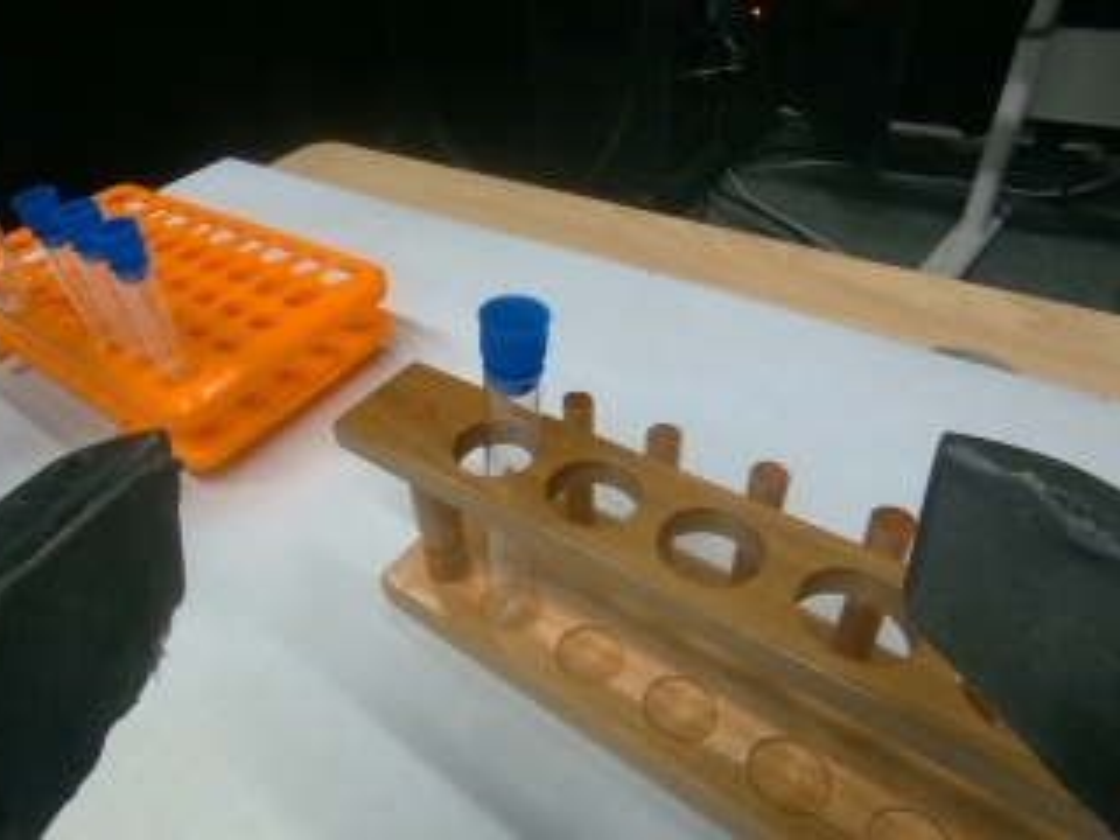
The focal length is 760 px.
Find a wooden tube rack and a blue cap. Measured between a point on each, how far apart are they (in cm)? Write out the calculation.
Wooden tube rack: pixel (813, 733), depth ≈ 20.0 cm
Blue cap: pixel (512, 316), depth ≈ 17.2 cm
Gap in the image plane ≈ 13.4 cm
Depth gap = 20.0 - 17.2 = 2.8 cm
Distance = √(gap in the image plane² + depth gap²) = √(13.4² + 2.8²) = 13.7 cm
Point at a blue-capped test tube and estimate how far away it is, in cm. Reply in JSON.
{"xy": [117, 236], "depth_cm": 25.9}
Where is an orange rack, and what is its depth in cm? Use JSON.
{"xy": [271, 299], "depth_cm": 34.9}
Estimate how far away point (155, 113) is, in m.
1.230
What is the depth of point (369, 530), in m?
0.297
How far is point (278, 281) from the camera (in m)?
0.365
